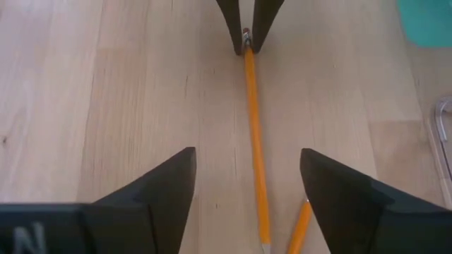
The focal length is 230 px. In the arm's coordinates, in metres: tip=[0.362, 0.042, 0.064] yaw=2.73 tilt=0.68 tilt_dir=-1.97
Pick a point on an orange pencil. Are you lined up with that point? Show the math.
Orange pencil: at (253, 105)
Where the gripper would land if lowered vertically: (239, 180)
Offset right in the picture ≈ 0.013 m
Offset up in the picture ≈ 0.061 m
Picture right, in the arm's axes = (cos(yaw), sin(yaw)) = (cos(2.73), sin(2.73)) = (-0.916, 0.400)
Picture up, in the arm's axes = (-sin(yaw), cos(yaw)) = (-0.400, -0.916)
Move = offset right * picture right + offset up * picture up = 0.013 * (-0.916, 0.400) + 0.061 * (-0.400, -0.916) = (-0.036, -0.051) m
Target = tip + move = (0.362, 0.042) + (-0.036, -0.051) = (0.326, -0.009) m
Distance to move = sqrt((-0.036)^2 + (-0.051)^2) = 0.062 m
Lined up (within 0.02 m)? 0.062 >= 0.02, so no
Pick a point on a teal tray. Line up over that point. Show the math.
Teal tray: at (426, 14)
Where the gripper would land if lowered vertically: (239, 180)
Offset right in the picture ≈ 0.163 m
Offset up in the picture ≈ 0.140 m
Picture right, in the arm's axes = (cos(yaw), sin(yaw)) = (cos(2.73), sin(2.73)) = (-0.916, 0.400)
Picture up, in the arm's axes = (-sin(yaw), cos(yaw)) = (-0.400, -0.916)
Move = offset right * picture right + offset up * picture up = 0.163 * (-0.916, 0.400) + 0.140 * (-0.400, -0.916) = (-0.205, -0.063) m
Target = tip + move = (0.362, 0.042) + (-0.205, -0.063) = (0.157, -0.021) m
Distance to move = sqrt((-0.205)^2 + (-0.063)^2) = 0.214 m
Already lined up (within 0.02 m)? 0.214 >= 0.02, so no
